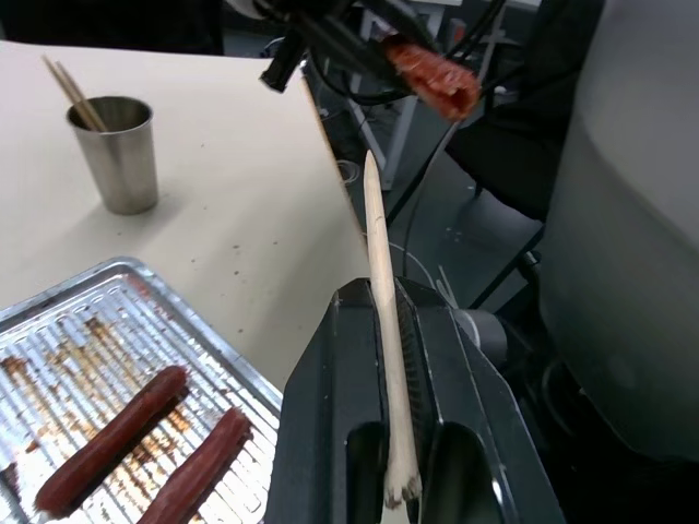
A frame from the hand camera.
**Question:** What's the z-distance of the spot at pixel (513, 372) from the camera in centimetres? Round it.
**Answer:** 40

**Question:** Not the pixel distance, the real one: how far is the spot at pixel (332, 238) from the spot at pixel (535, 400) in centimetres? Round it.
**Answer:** 23

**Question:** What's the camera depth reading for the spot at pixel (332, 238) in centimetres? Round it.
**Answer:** 39

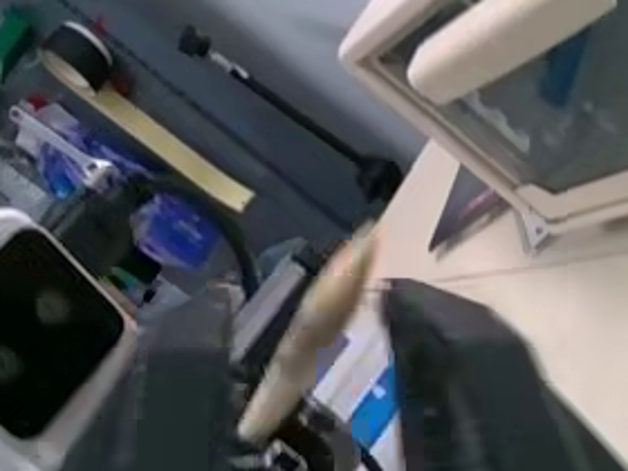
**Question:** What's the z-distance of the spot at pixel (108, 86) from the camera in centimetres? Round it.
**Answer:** 133

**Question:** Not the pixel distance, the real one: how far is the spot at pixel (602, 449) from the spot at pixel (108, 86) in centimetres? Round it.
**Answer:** 133

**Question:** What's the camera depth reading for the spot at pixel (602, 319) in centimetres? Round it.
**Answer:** 48

